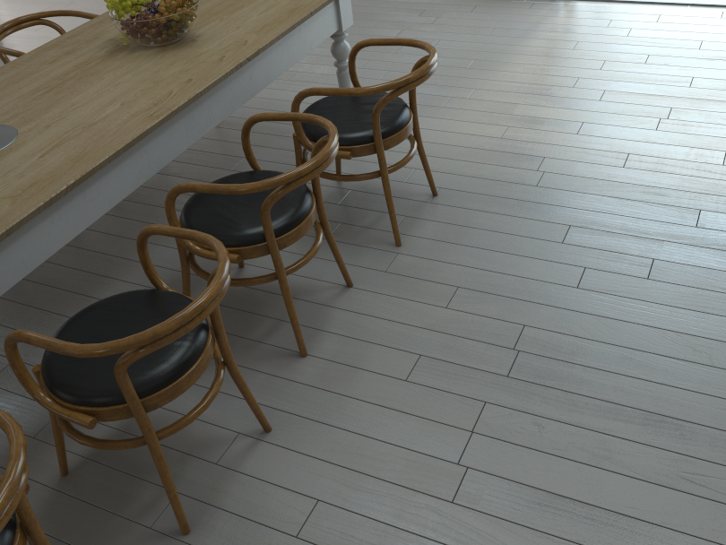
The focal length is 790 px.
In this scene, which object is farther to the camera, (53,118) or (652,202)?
(652,202)

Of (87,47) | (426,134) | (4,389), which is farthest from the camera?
(426,134)

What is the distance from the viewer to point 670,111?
3.96 metres

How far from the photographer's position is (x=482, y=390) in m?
2.59

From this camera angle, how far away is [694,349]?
2634 millimetres

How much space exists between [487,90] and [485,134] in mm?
522

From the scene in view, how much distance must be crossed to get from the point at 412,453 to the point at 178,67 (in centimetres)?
167

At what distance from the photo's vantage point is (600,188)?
3.46 m

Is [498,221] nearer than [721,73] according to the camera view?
Yes

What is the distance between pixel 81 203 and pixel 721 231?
238cm

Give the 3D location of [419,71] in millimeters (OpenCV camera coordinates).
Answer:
(210, -742, 2897)

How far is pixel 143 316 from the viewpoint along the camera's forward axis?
229 centimetres

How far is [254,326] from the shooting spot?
297cm

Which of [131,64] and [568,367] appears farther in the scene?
[131,64]

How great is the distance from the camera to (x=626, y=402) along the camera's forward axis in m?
2.49

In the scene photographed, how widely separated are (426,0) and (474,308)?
11.5ft

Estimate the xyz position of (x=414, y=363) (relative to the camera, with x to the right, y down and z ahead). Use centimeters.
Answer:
(18, 31, 272)

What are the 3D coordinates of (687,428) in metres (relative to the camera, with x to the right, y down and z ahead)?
(0.96, 0.46, 2.38)

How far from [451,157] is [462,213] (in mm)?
506

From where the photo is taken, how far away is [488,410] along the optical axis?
2521 mm

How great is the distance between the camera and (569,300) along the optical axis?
2.89 m

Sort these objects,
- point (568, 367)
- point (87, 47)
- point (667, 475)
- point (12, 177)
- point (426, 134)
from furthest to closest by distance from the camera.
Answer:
point (426, 134), point (87, 47), point (568, 367), point (12, 177), point (667, 475)

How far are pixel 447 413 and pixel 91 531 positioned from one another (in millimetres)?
1107
